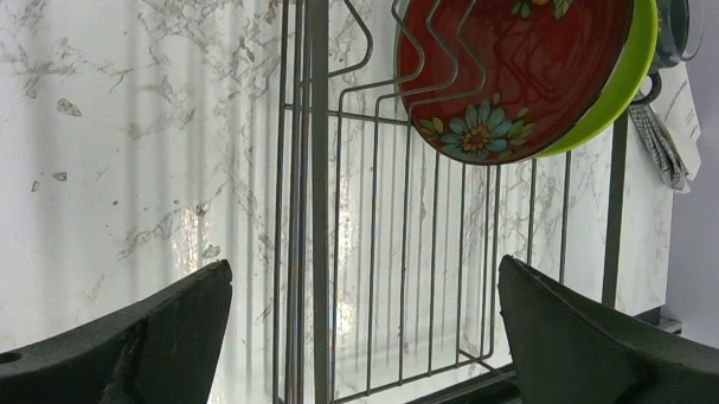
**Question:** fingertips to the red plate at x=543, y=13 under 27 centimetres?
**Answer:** yes

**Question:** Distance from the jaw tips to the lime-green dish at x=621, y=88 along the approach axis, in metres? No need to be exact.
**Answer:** about 0.16 metres

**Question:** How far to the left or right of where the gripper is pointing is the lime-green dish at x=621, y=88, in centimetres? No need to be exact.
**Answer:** right 16 centimetres

